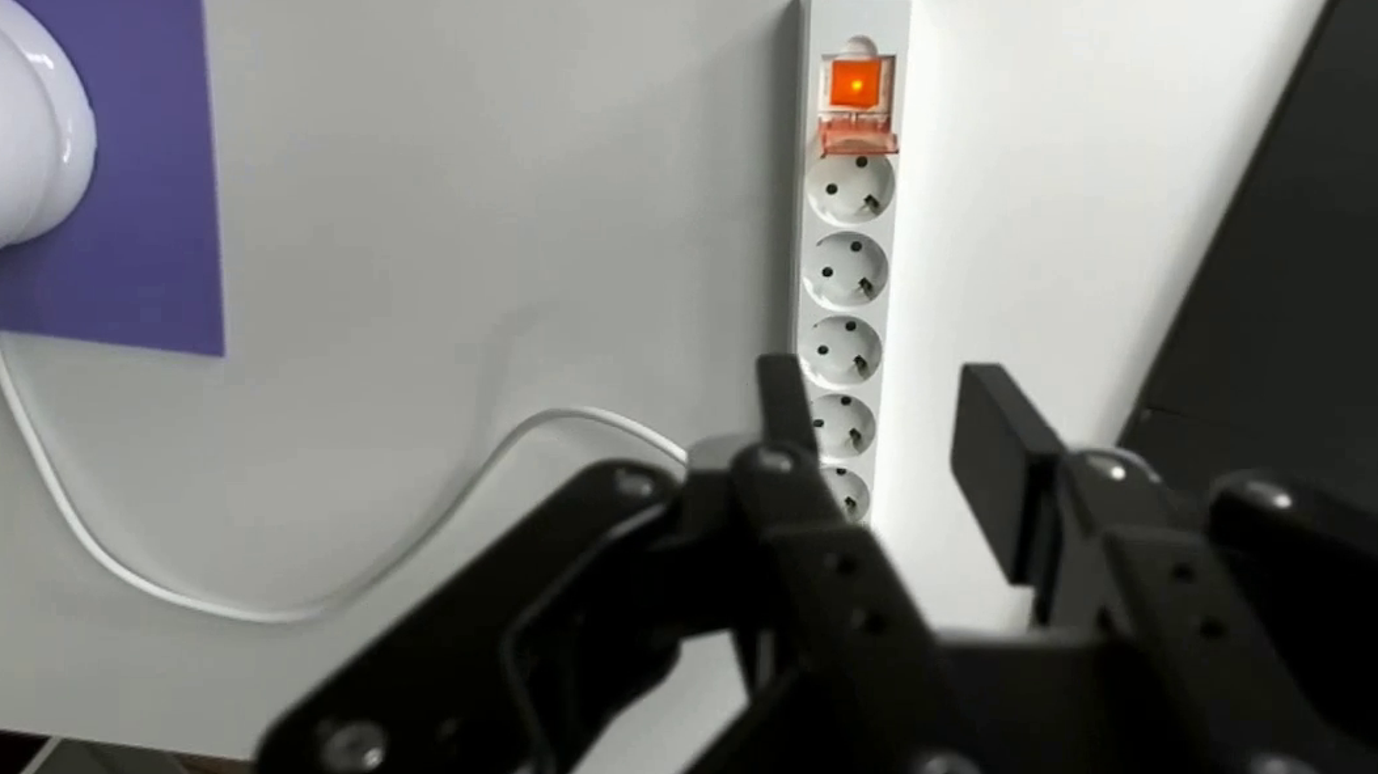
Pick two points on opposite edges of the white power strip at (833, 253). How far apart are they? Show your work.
Actual span: about 4.7 cm
Opposite edges: (794, 252), (891, 255)
Span in pixels = sqrt((891 - 794)^2 + (255 - 252)^2) = 97 px
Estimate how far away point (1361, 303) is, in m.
0.490
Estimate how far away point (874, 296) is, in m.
0.476
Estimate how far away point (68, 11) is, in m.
0.451
